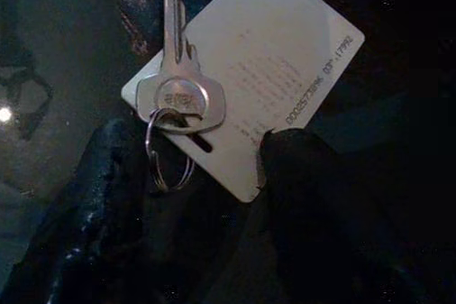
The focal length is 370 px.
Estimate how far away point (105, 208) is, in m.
0.065
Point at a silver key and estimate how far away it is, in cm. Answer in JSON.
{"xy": [179, 88], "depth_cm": 11.1}
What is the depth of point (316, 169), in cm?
7.8
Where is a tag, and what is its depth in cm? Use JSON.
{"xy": [278, 48], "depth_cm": 12.8}
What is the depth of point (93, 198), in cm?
6.5
